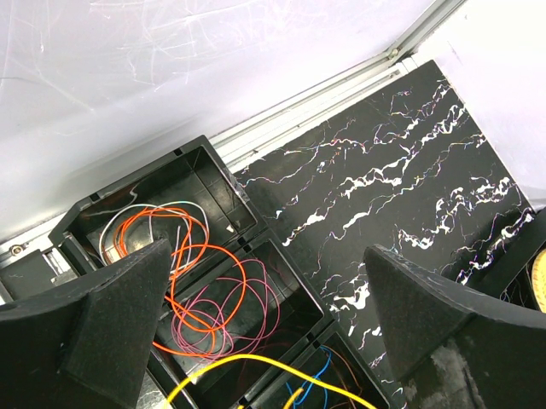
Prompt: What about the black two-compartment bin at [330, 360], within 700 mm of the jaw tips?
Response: yes

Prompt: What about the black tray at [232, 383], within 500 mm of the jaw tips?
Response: yes

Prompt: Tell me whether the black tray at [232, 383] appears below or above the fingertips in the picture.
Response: below

